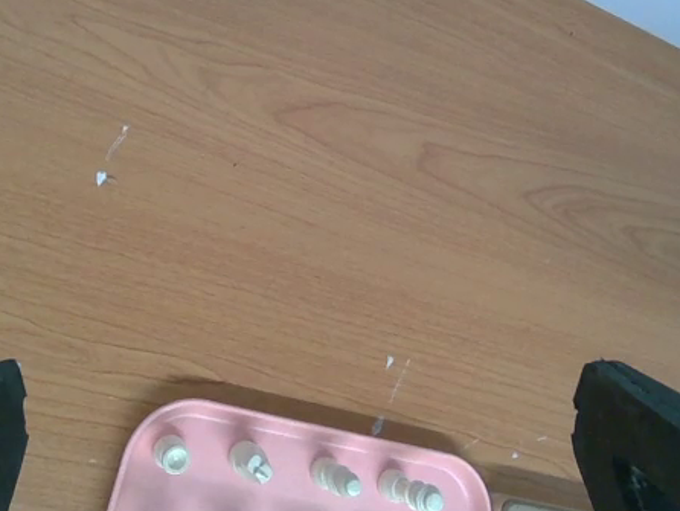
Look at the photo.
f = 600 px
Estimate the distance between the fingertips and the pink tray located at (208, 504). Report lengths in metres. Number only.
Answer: 0.260
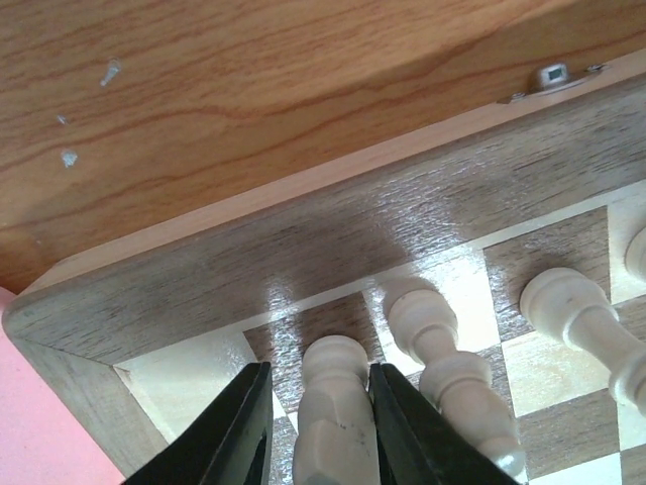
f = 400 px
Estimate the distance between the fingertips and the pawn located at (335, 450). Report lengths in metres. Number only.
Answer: 0.025
